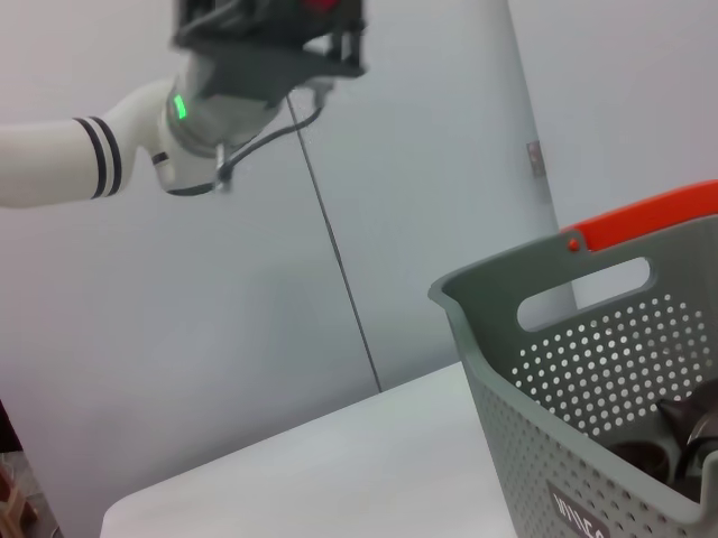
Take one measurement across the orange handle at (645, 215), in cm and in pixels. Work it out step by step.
Real size ~ 2.4 cm
Edges: (641, 201), (650, 232)
Size in the image = sqrt((650 - 641)**2 + (232 - 201)**2) = 32 px
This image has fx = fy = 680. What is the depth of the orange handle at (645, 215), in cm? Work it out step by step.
Depth = focal length * real size / size in the image = 680 * 2.4 / 32 = 51.0 cm
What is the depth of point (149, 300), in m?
0.788
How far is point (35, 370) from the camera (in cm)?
77.7
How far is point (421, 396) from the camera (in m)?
0.769
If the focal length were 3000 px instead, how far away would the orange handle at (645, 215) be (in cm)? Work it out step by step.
Depth = focal length * real size / size in the image = 3000 * 2.4 / 32 = 225.0 cm
